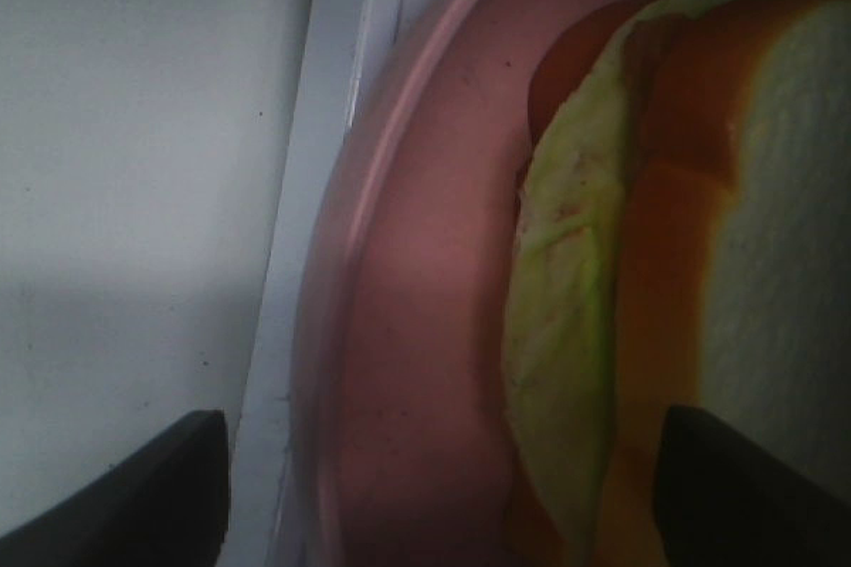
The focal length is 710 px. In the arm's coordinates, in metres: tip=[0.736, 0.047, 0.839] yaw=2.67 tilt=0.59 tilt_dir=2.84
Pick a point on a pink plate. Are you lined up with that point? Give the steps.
Pink plate: at (417, 391)
Where the gripper would land: (346, 388)
Gap right in the picture: about 0.018 m
Gap up in the picture: about -0.005 m
Picture right, in the arm's axes = (cos(yaw), sin(yaw)) = (cos(2.67), sin(2.67)) = (-0.891, 0.454)
Picture up, in the arm's axes = (-sin(yaw), cos(yaw)) = (-0.454, -0.891)
Move = gap right * picture right + gap up * picture up = 0.018 * (-0.891, 0.454) + (-0.005) * (-0.454, -0.891) = (-0.014, 0.013) m
Goal = tip + move = (0.736, 0.047) + (-0.014, 0.013) = (0.722, 0.060) m
Distance to move = sqrt((-0.014)^2 + 0.013^2) = 0.019 m
Lined up (within 0.02 m)? 0.019 < 0.02, so yes
